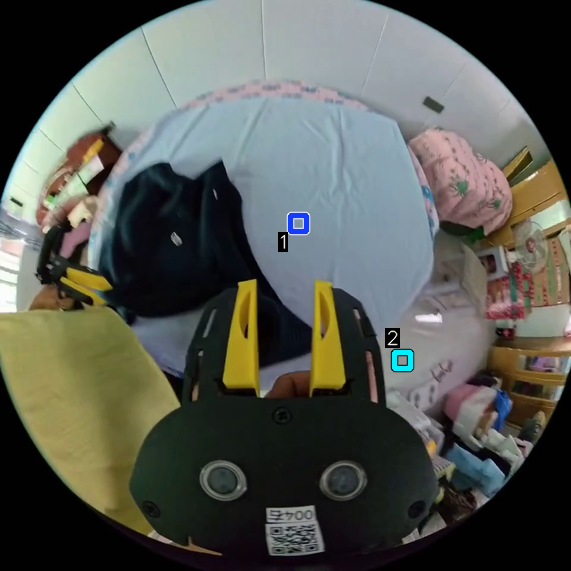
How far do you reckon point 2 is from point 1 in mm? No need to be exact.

approximately 1582 mm

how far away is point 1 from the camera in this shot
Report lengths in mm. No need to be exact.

approximately 388 mm

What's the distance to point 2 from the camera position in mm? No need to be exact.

approximately 1238 mm

